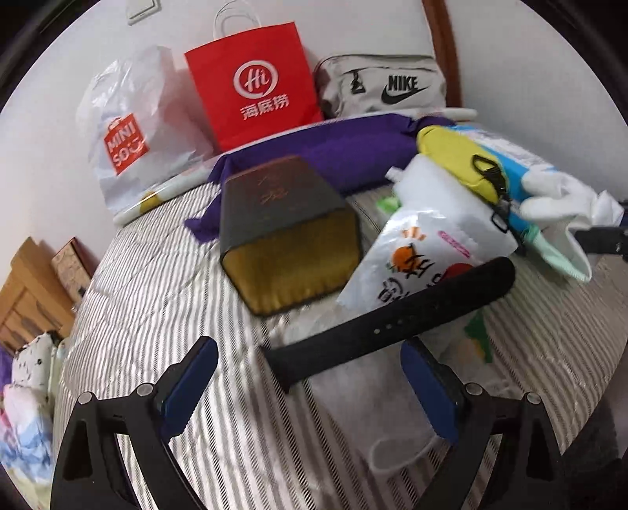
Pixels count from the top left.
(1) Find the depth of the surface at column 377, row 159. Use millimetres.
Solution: 231
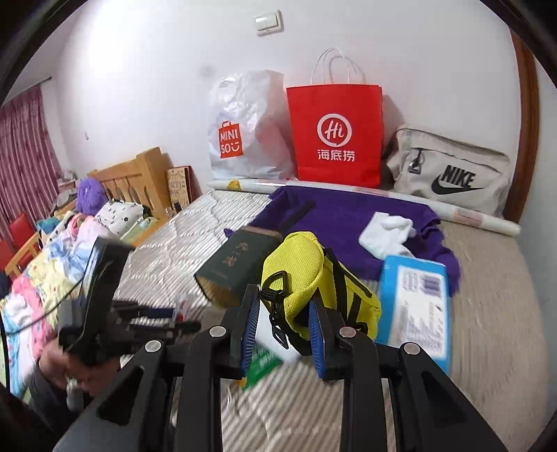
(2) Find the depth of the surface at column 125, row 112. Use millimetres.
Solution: 834
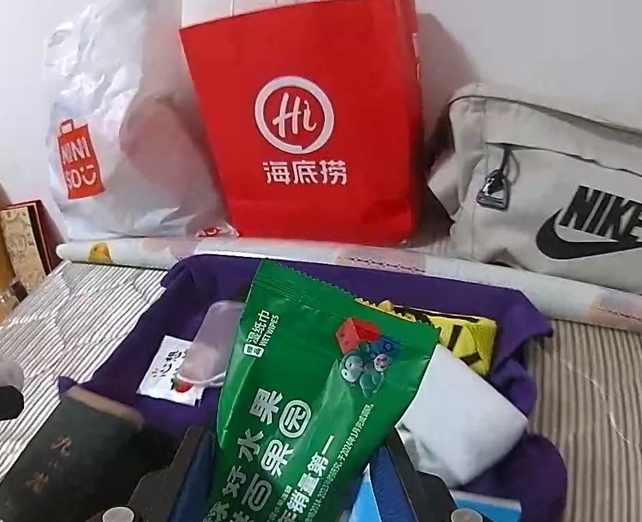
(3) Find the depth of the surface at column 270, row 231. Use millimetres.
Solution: 520
